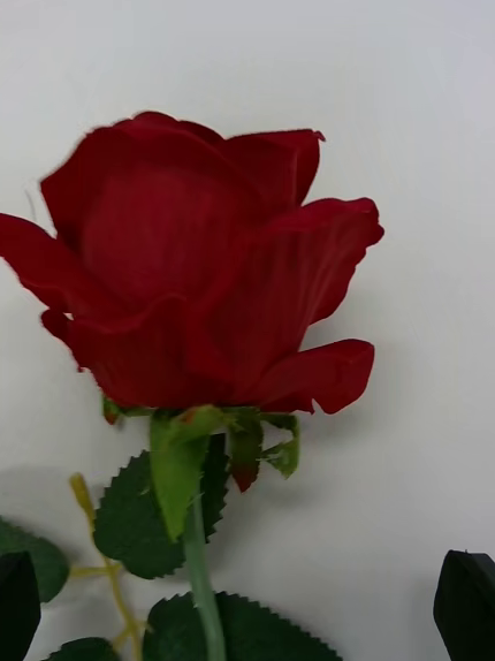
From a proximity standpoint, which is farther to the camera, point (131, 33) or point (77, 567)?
point (131, 33)

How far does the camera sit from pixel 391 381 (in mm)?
148

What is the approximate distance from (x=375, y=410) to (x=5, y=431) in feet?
0.384

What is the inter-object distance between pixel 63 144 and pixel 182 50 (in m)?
0.060

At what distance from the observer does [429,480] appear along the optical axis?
14.1 cm

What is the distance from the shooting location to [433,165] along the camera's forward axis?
6.64 inches

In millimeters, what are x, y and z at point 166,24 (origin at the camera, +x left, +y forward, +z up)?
(32, 178, 120)

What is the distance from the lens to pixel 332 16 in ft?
0.602

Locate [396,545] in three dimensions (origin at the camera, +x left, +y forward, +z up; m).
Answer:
(-0.045, 0.135, -0.065)

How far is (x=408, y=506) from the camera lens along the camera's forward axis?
13.9 centimetres

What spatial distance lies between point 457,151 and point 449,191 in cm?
1.8

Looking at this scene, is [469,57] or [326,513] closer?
[326,513]

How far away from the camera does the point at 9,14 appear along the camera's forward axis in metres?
0.176

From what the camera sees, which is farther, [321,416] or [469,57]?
[469,57]

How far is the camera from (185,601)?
0.121 metres

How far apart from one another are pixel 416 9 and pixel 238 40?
74 millimetres

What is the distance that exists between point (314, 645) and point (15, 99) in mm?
207

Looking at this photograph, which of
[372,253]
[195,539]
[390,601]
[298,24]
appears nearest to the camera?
[195,539]

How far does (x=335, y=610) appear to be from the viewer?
130mm

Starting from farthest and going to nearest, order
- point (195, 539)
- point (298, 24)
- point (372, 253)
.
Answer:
1. point (298, 24)
2. point (372, 253)
3. point (195, 539)

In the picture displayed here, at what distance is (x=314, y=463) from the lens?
0.140 metres

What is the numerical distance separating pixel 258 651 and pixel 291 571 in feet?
0.074

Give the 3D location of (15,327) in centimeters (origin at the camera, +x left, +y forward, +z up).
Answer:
(7.6, 14.6, 0.1)
